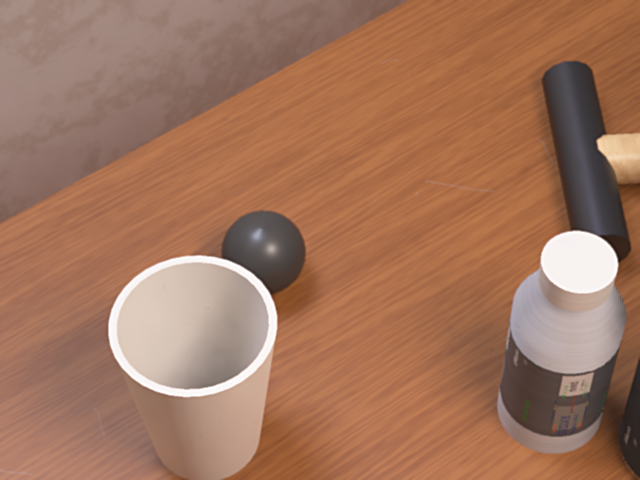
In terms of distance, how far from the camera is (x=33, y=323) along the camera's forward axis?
76.9 cm

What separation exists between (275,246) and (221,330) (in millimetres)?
58

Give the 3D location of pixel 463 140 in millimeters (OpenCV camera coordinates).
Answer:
(73, -51, 833)

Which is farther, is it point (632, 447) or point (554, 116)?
point (554, 116)

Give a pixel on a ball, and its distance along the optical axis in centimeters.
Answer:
(266,248), 74.8 centimeters

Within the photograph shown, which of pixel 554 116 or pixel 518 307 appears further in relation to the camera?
pixel 554 116

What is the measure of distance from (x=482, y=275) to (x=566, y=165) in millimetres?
69

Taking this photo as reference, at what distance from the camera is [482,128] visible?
838 millimetres

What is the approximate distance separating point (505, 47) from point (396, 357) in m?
0.204

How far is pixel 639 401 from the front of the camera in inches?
26.78

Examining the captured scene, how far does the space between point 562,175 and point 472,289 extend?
0.244 feet

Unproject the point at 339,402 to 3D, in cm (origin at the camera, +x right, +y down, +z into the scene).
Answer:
(0.9, 7.4, 74.2)

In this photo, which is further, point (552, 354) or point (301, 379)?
point (301, 379)

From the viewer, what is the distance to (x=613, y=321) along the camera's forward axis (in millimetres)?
662

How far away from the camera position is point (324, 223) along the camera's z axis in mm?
802

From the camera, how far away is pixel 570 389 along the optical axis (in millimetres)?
681

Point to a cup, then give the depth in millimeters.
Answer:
(193,349), 720 millimeters

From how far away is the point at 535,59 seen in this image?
2.840ft

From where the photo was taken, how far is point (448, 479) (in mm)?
718
